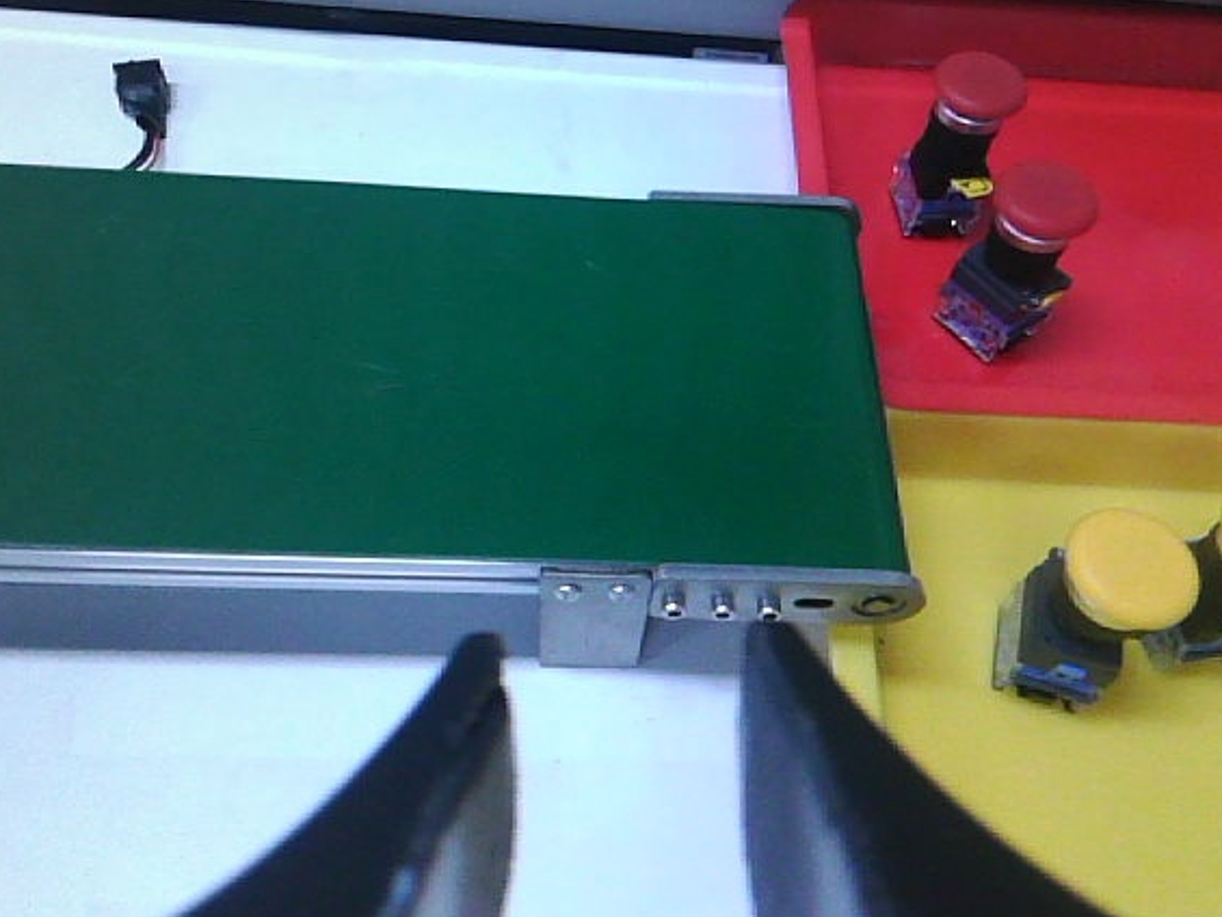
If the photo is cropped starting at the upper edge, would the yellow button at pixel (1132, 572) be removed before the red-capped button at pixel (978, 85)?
No.
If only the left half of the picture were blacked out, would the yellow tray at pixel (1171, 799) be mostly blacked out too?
No.
